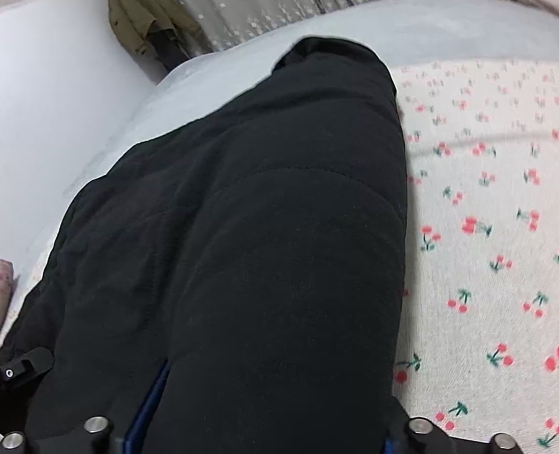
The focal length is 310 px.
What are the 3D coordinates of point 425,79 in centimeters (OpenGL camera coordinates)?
(15.7, 16.8, -28.4)

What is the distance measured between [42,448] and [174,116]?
0.655 m

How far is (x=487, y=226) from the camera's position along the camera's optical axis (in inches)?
5.56

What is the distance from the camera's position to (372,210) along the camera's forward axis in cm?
12.2

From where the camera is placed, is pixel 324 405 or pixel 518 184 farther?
pixel 518 184

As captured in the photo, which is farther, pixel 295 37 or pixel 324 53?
pixel 295 37

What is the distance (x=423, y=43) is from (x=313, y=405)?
19.23 inches

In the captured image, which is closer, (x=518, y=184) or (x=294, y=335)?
(x=294, y=335)

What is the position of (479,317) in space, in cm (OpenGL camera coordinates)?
(9.0, -3.5, -11.3)

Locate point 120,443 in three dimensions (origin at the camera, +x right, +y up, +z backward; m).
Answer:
(-0.041, -0.054, -0.057)

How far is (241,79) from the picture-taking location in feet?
1.926

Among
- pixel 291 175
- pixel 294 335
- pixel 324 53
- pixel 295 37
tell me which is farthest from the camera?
pixel 295 37

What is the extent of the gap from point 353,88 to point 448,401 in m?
0.188

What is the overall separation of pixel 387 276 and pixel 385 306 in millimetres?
13

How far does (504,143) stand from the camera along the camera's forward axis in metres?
0.175

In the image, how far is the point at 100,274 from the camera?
0.522 feet

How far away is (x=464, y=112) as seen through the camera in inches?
8.55

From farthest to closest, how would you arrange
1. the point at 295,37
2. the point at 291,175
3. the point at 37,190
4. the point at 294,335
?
1. the point at 37,190
2. the point at 295,37
3. the point at 291,175
4. the point at 294,335

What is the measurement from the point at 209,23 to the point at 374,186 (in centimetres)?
221.0

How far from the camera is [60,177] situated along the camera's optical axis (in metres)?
1.238

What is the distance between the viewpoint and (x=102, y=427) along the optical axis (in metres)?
0.060

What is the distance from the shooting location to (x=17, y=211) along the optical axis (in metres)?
1.012
